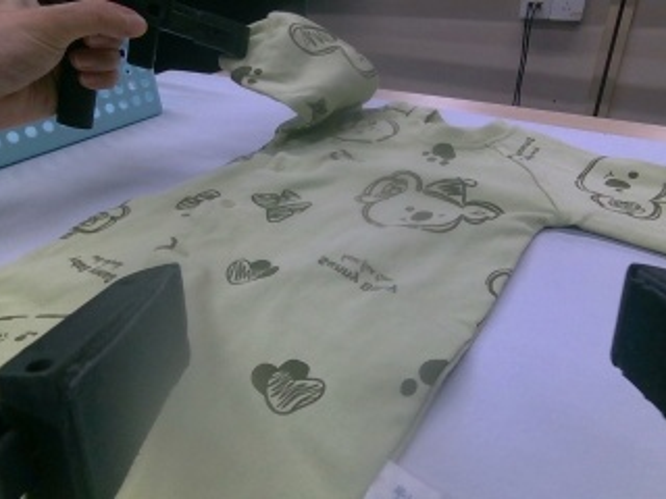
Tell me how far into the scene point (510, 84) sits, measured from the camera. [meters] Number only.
1.379
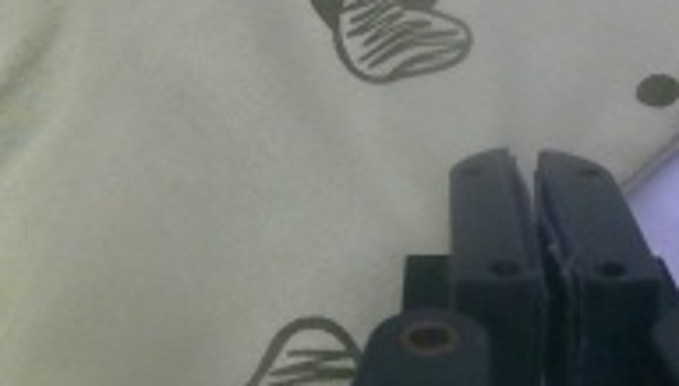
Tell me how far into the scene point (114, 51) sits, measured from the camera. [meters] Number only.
0.114
